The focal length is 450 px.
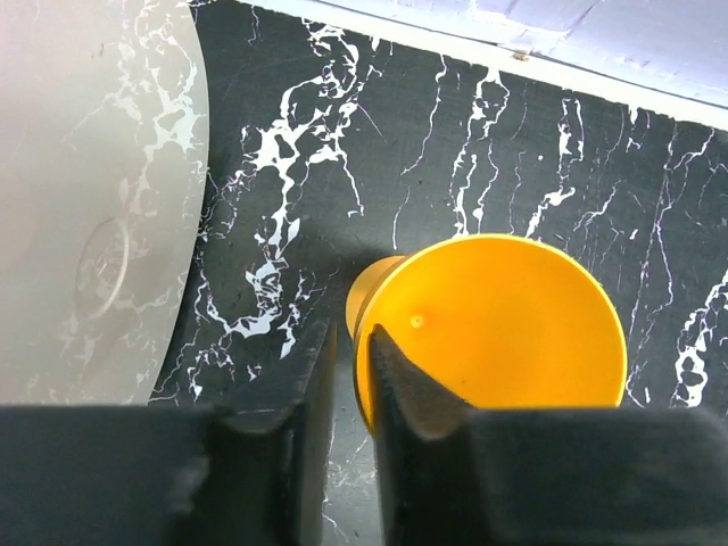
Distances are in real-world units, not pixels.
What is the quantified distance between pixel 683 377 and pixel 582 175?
16.0cm

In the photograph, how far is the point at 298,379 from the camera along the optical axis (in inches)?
3.79

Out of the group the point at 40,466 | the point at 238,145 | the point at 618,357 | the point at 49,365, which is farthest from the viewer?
the point at 238,145

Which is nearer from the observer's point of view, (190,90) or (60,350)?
(60,350)

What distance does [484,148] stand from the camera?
30.6 centimetres

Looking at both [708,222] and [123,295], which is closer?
[123,295]

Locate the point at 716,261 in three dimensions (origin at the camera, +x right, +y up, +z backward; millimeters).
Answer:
(259, 11, -317)

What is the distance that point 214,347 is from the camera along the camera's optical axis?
0.955 feet

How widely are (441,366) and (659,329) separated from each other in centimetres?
21.6

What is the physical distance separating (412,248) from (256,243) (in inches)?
4.08

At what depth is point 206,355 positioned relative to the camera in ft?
0.954

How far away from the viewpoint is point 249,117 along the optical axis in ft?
0.968

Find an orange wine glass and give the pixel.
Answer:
(501,324)

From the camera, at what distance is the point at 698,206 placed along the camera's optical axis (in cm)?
31.7

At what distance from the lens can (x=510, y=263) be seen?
151 millimetres

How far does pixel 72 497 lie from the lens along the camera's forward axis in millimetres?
30

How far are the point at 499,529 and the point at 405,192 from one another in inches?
11.08

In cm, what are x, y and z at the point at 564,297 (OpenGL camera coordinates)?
(7.0, -0.7, -14.8)
